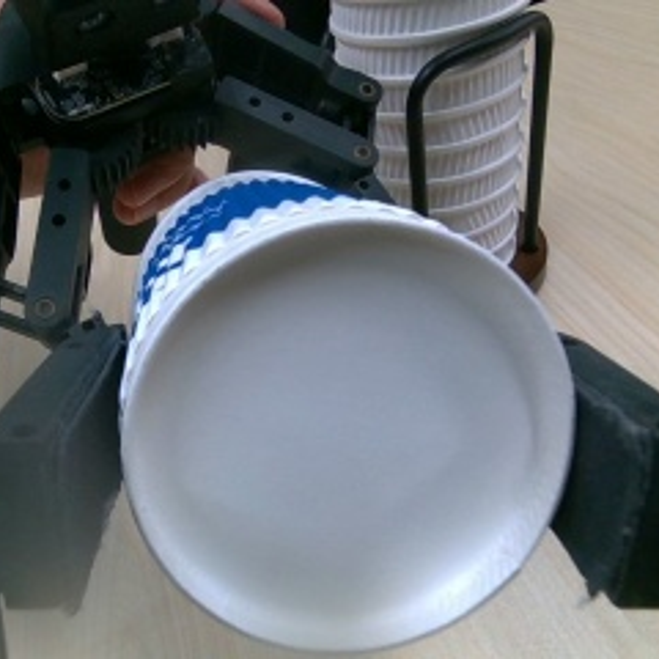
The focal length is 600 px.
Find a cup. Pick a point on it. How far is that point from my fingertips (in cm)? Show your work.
Where the fingertips would meet: pixel (307, 363), depth ≈ 11.2 cm
Cup: pixel (347, 385), depth ≈ 7.5 cm
Ahead = object depth − fingertip depth = 7.5 − 11.2 = -3.7 cm
Right of the fingertips ≈ 0.2 cm
Down from the fingertips ≈ 0.1 cm
Straight-line distance = √(ahead² + right² + down²) = √((-3.7)² + 0.2² + 0.1²) = 3.7 cm
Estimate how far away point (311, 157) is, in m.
0.169
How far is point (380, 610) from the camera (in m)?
0.079
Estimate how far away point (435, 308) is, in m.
0.073
